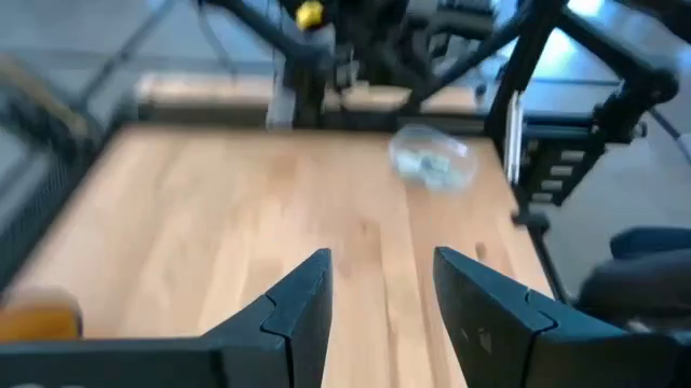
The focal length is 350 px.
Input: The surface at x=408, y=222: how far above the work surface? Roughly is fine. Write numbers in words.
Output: Zero inches
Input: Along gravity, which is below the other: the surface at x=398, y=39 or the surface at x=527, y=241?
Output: The surface at x=527, y=241
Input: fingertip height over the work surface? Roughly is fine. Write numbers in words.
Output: Fourteen inches
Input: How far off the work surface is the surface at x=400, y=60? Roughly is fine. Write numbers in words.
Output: Nine inches
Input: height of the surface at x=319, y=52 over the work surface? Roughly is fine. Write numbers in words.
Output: Eight inches
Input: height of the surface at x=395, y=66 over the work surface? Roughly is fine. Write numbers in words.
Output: Nine inches
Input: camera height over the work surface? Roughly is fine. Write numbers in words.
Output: Eighteen inches
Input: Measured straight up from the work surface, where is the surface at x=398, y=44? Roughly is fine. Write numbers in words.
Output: Ten inches
